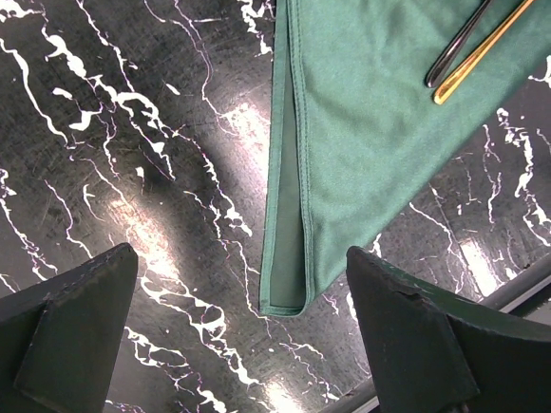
Operator: how far do the fingers have to go forward to get to the dark shiny spoon
Robot: approximately 6.7 inches
Operator: I need to know whether the gold handle is less than 6.7 inches from the hand's fingertips. Reply YES or NO.
Robot: NO
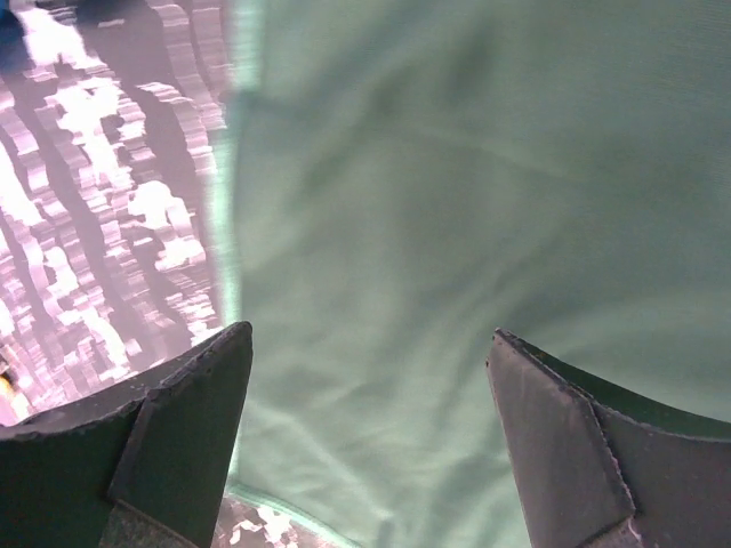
Operator: how far do the fingers have to go forward to get to the cloth @ 448,171
Robot: approximately 1.5 inches
